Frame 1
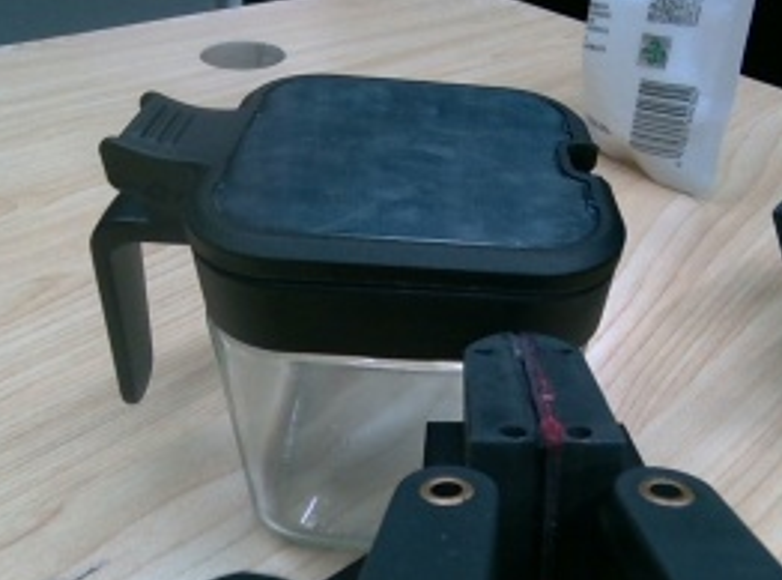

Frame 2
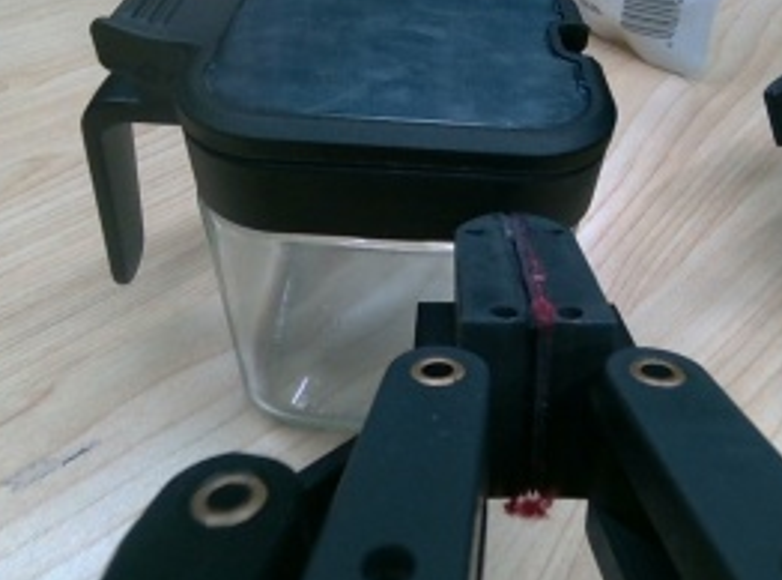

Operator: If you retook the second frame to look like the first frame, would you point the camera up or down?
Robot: up
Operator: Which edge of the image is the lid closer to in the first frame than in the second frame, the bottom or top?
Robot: bottom
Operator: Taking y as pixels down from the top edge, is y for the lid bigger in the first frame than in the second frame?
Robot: yes
